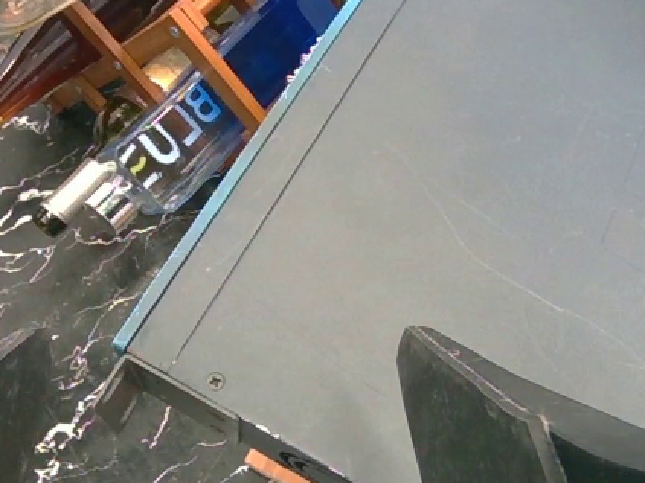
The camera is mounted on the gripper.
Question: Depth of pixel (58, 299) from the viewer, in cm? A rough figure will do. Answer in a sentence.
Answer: It's roughly 57 centimetres from the lens.

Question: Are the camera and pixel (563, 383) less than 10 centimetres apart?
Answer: No.

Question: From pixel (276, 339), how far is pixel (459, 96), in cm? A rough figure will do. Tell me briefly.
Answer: Looks like 12 centimetres.

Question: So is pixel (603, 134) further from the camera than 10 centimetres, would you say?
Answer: Yes.

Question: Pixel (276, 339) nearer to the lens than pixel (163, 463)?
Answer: Yes.

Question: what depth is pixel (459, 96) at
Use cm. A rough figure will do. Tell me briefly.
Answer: 26 centimetres from the camera.

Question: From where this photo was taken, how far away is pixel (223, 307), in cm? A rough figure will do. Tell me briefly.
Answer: Maybe 21 centimetres.

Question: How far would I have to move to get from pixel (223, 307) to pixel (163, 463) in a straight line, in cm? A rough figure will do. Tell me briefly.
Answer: Looks like 34 centimetres.

